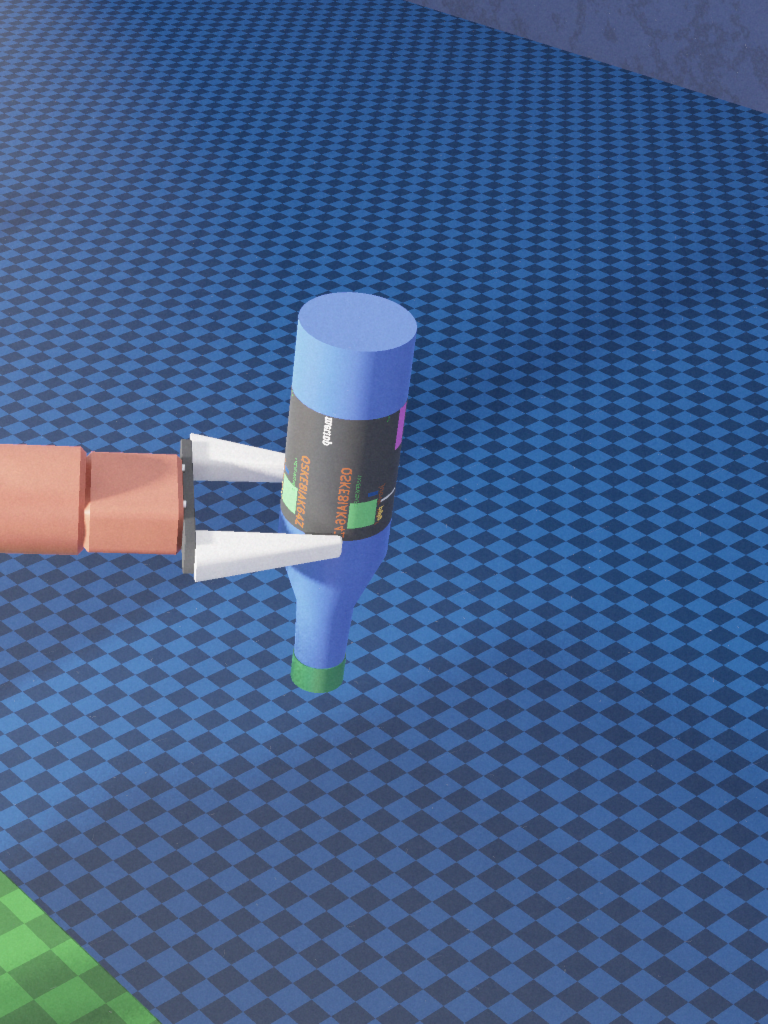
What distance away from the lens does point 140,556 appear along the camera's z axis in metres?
2.889

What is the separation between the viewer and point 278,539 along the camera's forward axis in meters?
1.061

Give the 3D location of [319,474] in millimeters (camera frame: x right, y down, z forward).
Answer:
(-33, -19, 1055)

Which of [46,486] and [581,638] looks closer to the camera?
[46,486]

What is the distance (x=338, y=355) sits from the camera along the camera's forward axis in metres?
1.014

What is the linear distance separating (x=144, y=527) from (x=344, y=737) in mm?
1480

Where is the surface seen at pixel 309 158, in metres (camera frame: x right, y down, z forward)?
(-0.154, -0.729, 4.240)

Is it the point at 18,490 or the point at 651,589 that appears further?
the point at 651,589

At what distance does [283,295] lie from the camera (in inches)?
143.69

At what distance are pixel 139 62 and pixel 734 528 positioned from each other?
2418 mm

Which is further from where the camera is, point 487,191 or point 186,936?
point 487,191

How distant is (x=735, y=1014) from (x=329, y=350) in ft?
4.229

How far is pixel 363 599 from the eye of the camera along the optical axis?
278.2 cm

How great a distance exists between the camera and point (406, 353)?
1028 mm

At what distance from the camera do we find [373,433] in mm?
1041

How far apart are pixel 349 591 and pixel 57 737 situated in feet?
4.884

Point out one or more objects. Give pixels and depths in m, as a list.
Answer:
- bottle (342, 463): 1.048 m

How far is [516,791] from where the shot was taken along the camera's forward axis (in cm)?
241.5
